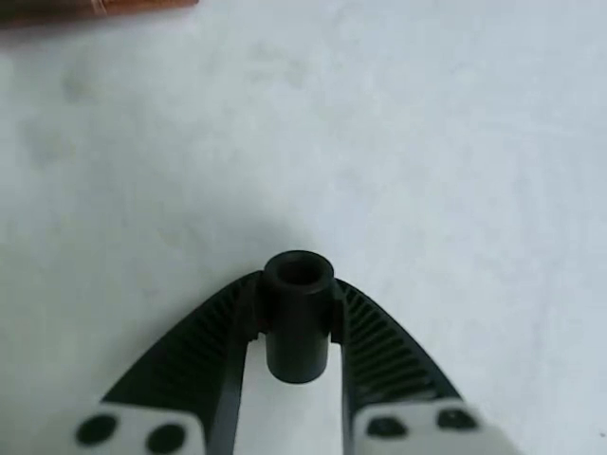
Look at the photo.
Find the depth of point [193, 132]. [mm] Digits only.
Answer:
133
Point [50, 405] from point [36, 306], distance in mm? Digits only.
Answer:
30
Give me the range from the camera to point [36, 306]. [mm] Digits only.
Answer:
128
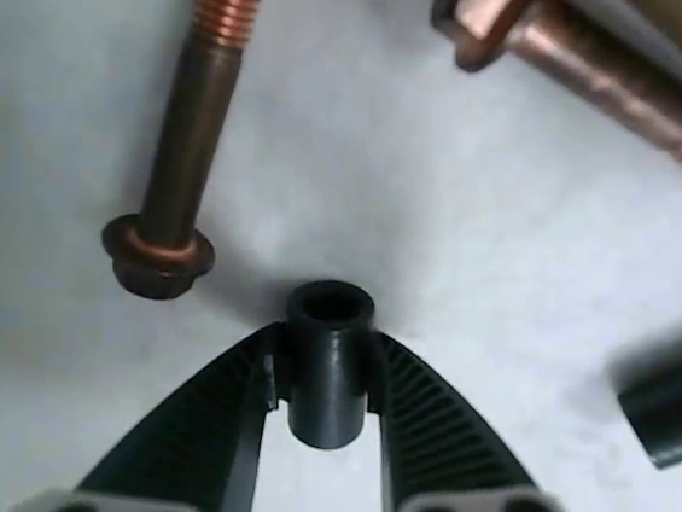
Find the depth of point [484, 275]. [mm] Digits only.
Answer:
117
Point [30, 446] from point [114, 251], distance in mm? Digits only.
Answer:
86
Give me the range from the camera to point [30, 446]. [mm] Digits only.
Answer:
154
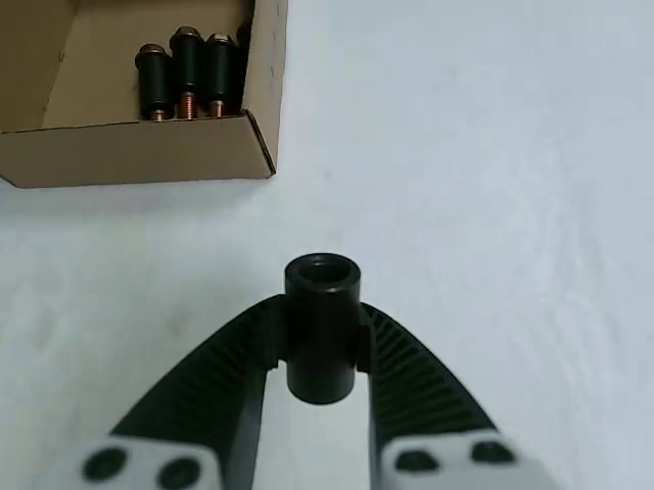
Find the depth of point [633, 65]. [mm] Digits only.
Answer:
259
Point [279, 31] from point [574, 235], distance in mm? Digits only.
Answer:
199
Give me the range from the camera to point [295, 31]. [mm] Digits only.
Answer:
296
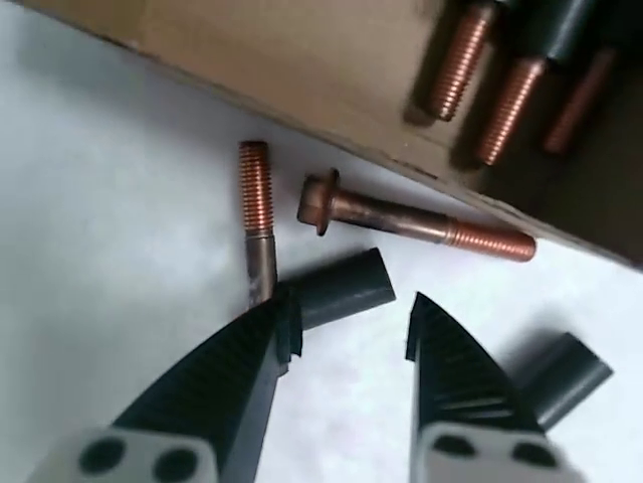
Find the depth of point [145, 187]. [mm] Digits only.
Answer:
152
Point [84, 66] from point [297, 143], distance in mm? Digits only.
Answer:
73
Give me the range from the camera to point [445, 389]. [mm] Digits only.
Answer:
93
